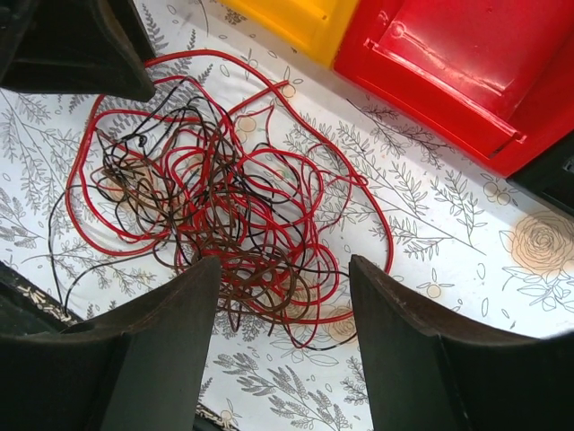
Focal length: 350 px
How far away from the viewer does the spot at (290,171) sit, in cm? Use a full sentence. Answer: Seen from the camera, the spot at (290,171) lies at a depth of 24.7 cm.
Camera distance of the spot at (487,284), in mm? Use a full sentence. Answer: Seen from the camera, the spot at (487,284) lies at a depth of 234 mm.
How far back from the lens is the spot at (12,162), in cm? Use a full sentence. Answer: The camera is separated from the spot at (12,162) by 27.5 cm.
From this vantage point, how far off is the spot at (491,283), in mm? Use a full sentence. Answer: The distance from the camera to the spot at (491,283) is 234 mm.
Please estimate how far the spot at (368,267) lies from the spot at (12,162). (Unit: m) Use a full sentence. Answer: In the real scene, the spot at (368,267) and the spot at (12,162) are separated by 0.294 m, point to point.
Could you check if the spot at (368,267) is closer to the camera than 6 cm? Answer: No
